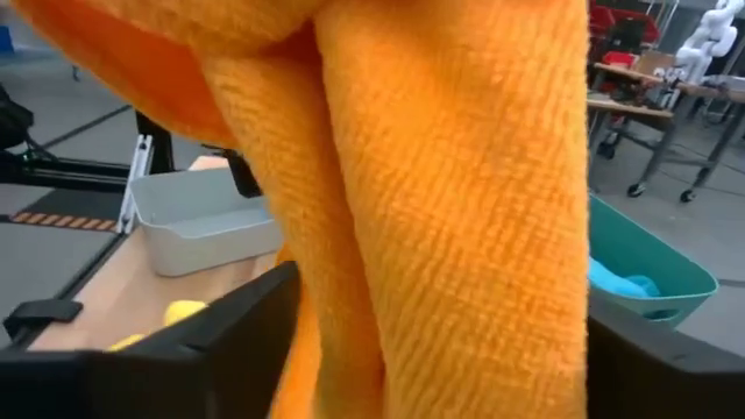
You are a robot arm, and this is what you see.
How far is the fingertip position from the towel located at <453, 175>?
Around 5.4 centimetres to the towel located at <453, 175>.
